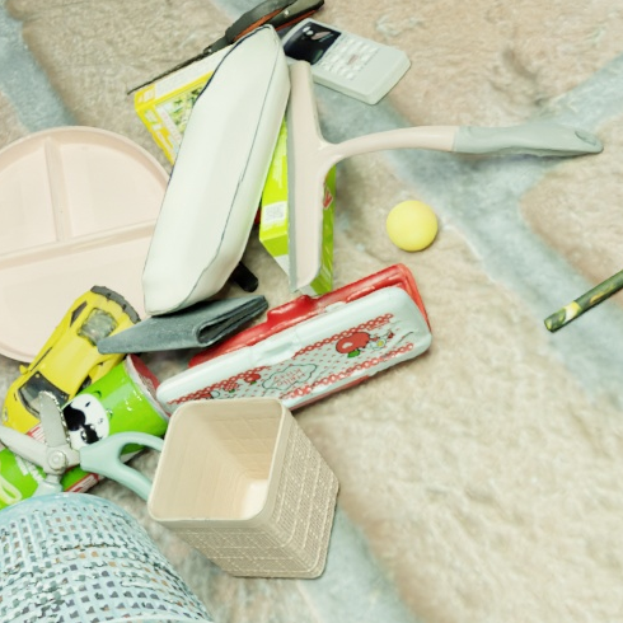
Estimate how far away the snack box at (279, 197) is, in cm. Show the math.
Edge pixels: (286, 121), (318, 295)
Actual span ≈ 14.9 cm
Span in pixels = √((318 − 286)² + (295 − 121)²) = 177 px
Focal length ≈ 1170 px
Distance from the camera = focal length × actual span ÷ span in pixels = 1170 × 14.9 ÷ 177 = 98.5 cm
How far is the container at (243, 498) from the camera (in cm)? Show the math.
Edge pixels: (150, 489), (339, 489)
Actual span ≈ 13.0 cm
Span in pixels = 339 − 150 = 189 px
Distance from the camera = focal length × actual span ÷ span in pixels = 1170 × 13.0 ÷ 189 = 80.5 cm
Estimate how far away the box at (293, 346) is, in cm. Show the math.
Edge pixels: (166, 409), (421, 300)
Actual span ≈ 21.0 cm
Span in pixels = √((421 − 166)² + (409 − 300)²) = 277 px
Distance from the camera = focal length × actual span ÷ span in pixels = 1170 × 21.0 ÷ 277 = 88.7 cm
